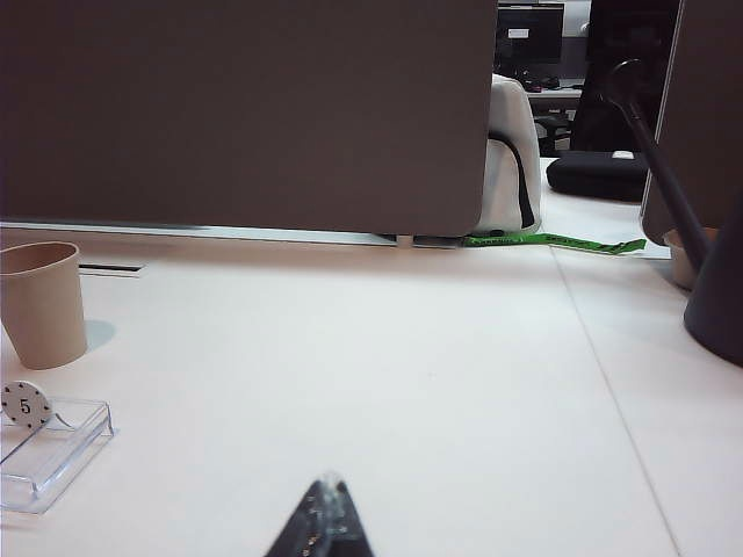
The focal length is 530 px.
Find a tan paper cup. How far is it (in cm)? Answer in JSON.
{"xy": [40, 279], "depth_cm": 42.4}
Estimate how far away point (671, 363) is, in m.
0.459
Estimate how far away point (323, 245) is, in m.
0.741
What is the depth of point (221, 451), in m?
0.360
